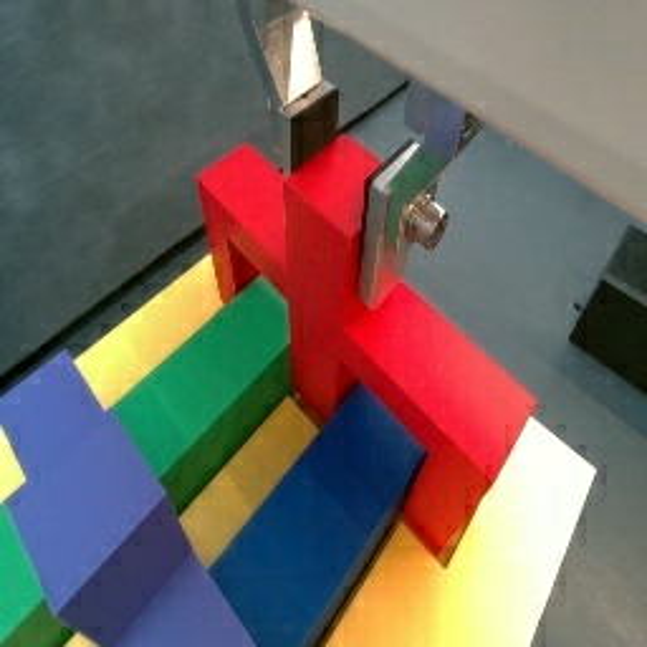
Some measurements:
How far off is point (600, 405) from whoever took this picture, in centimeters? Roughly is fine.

About 27 centimeters from the camera.

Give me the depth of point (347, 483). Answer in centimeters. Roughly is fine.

Maybe 16 centimeters.

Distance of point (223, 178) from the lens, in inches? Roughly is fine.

Its depth is about 7 inches.

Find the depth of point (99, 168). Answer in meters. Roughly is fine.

Close to 0.31 meters.

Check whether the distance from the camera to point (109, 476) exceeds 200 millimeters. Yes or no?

No

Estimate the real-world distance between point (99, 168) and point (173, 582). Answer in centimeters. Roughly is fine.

Roughly 27 centimeters in a straight line.

